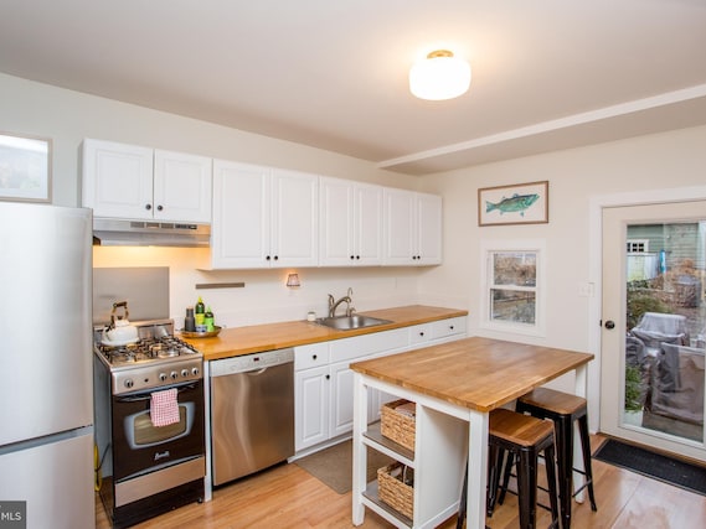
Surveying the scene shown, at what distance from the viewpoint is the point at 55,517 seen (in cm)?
184

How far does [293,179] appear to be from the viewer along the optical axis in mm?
3181

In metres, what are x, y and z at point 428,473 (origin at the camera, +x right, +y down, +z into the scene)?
(0.37, 1.02, 1.96)

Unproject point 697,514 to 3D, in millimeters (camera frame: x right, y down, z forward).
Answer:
(1989, 1448, 2388)

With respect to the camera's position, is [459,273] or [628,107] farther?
[459,273]

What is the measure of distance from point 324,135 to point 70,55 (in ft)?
5.98

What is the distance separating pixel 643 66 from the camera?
2.17m

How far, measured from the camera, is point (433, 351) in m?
2.53

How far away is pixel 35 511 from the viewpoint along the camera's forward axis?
1780 mm

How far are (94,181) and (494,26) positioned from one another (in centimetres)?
226

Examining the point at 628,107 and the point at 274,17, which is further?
the point at 628,107

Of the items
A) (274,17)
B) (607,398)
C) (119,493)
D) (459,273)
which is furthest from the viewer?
(459,273)

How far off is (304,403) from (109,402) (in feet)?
4.18

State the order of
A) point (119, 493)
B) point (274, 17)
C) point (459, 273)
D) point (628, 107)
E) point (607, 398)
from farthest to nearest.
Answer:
point (459, 273) → point (607, 398) → point (628, 107) → point (119, 493) → point (274, 17)

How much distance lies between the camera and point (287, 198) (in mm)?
3148

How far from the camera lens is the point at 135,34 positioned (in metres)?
1.82

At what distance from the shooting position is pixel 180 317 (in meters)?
2.89

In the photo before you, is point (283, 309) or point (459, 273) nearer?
point (283, 309)

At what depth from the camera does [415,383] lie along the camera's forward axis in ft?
6.24

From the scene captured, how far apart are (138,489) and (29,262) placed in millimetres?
1325

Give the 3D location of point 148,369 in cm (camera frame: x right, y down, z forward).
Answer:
(-111, 57, 212)

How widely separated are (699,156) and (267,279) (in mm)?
3373

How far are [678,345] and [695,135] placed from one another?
1545mm
